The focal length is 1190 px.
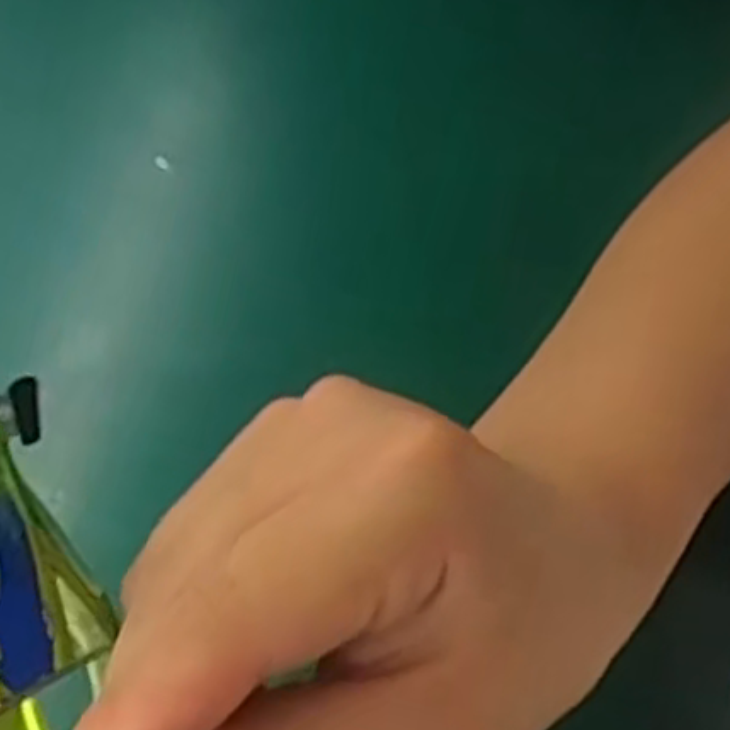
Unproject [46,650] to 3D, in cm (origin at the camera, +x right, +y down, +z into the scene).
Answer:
(-5.3, 4.8, 19.4)

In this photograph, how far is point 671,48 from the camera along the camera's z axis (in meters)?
0.640

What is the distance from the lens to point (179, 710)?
0.173 metres

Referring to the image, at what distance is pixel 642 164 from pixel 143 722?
59.2 cm

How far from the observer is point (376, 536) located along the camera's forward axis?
0.178m

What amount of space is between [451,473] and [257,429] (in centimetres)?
4.5

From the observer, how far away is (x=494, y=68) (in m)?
0.660

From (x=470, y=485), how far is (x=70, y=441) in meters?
0.186

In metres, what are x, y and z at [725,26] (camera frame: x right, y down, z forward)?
(0.180, -0.170, 0.630)

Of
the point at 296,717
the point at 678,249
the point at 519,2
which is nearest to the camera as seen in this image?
the point at 296,717

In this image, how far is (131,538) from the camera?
33.7 centimetres

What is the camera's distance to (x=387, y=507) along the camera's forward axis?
180mm

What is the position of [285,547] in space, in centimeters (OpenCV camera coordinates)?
(-1.2, 2.8, 17.9)

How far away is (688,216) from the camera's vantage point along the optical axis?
0.305 meters

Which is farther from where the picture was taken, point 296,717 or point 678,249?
point 678,249

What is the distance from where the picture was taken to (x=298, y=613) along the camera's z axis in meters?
0.175

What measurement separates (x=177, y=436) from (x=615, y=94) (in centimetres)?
40.1

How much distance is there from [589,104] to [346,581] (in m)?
0.543

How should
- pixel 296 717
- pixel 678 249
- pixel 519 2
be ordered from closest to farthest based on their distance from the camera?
pixel 296 717, pixel 678 249, pixel 519 2

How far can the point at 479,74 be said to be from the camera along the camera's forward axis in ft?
2.186

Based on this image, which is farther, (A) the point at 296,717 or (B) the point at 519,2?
(B) the point at 519,2
